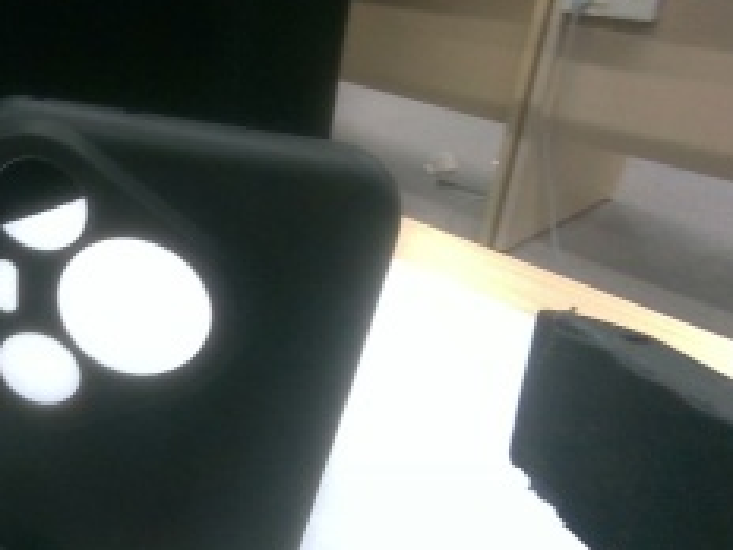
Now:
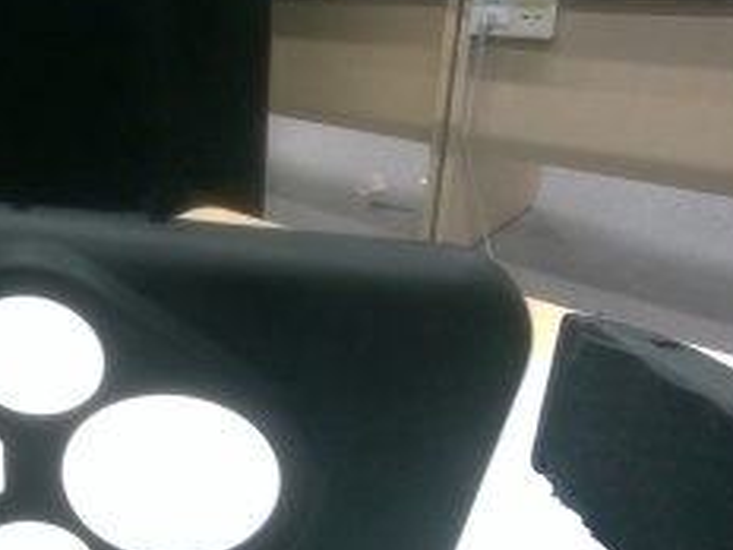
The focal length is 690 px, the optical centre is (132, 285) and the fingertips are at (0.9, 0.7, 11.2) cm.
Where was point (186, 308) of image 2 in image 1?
[148, 175]
